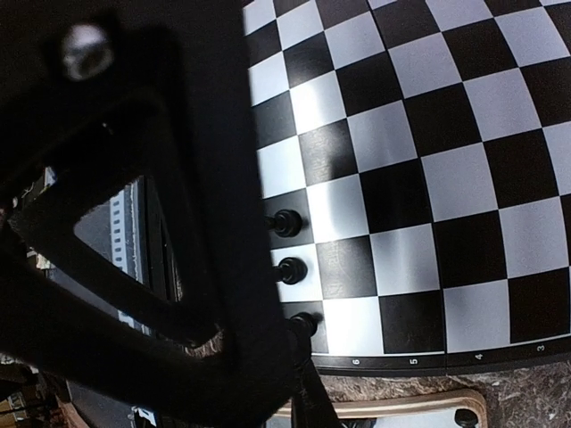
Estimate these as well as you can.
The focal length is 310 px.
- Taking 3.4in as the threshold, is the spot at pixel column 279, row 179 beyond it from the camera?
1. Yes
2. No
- 1
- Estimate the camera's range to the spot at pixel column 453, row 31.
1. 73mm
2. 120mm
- 2
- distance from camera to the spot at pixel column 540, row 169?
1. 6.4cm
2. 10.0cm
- 2
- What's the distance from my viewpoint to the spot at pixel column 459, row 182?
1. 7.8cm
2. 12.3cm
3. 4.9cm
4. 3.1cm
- 2
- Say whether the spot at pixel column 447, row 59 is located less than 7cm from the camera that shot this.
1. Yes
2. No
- 2
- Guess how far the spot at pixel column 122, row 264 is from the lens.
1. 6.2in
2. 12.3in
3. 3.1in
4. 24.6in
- 2
